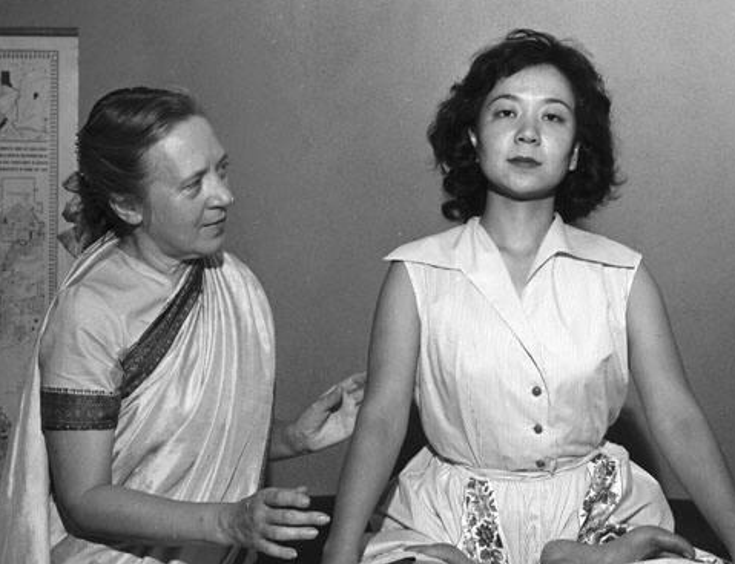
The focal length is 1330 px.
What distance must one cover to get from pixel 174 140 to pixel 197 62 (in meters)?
1.04

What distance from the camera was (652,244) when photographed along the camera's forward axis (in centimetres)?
348

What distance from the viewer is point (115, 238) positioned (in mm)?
2617

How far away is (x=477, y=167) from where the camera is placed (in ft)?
8.58

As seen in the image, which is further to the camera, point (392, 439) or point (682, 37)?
point (682, 37)

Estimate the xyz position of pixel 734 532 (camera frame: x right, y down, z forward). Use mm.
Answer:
(584, 399, 2091)

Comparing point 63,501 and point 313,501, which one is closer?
point 63,501

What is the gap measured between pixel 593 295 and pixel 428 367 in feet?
1.07

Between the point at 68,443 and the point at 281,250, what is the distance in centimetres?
125

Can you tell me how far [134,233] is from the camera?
2.59 meters

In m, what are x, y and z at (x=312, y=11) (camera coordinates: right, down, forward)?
(-0.14, -0.70, 3.49)

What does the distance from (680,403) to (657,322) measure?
17cm

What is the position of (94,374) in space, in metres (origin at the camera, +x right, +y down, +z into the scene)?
(-0.49, 0.17, 2.37)

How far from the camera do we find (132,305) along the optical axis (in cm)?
246

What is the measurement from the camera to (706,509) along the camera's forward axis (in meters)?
2.18

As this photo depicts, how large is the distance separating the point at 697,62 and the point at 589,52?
283mm

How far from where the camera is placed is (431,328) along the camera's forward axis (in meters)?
2.39

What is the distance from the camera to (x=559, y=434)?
2.35 m

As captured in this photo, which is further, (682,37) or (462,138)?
(682,37)

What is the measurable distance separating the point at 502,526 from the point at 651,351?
414 mm

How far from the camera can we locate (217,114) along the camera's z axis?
3.50m
